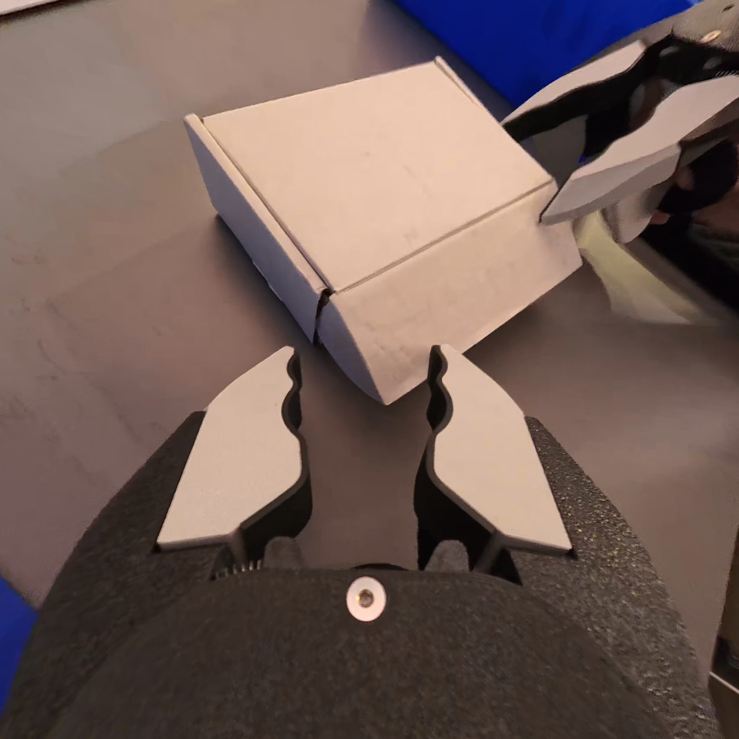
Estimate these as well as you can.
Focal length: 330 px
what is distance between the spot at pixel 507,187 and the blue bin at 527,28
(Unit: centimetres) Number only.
20

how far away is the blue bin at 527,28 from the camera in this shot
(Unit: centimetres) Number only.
25

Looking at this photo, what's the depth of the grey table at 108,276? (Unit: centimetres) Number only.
17

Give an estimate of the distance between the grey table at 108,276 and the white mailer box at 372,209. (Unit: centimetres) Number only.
14

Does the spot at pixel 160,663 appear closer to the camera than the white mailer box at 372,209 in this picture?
Yep

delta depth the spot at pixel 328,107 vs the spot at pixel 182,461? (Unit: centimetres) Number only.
8

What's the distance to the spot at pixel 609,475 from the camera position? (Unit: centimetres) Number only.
20

